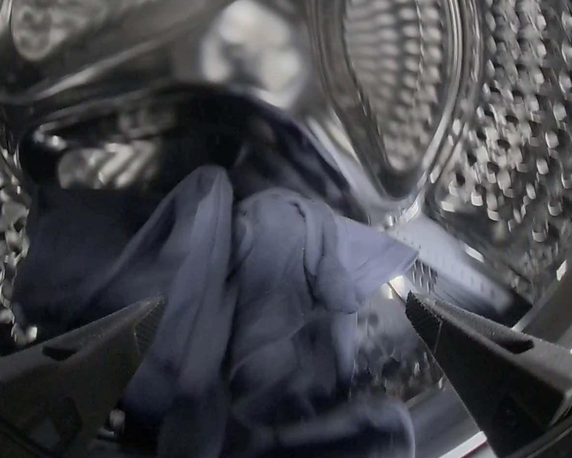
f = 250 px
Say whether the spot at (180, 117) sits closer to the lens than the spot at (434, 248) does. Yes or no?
Yes
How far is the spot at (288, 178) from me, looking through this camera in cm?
About 22.7cm
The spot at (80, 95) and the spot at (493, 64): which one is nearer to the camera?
The spot at (80, 95)
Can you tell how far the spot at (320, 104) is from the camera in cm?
About 18.9cm
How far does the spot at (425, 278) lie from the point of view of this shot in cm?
About 22.1cm
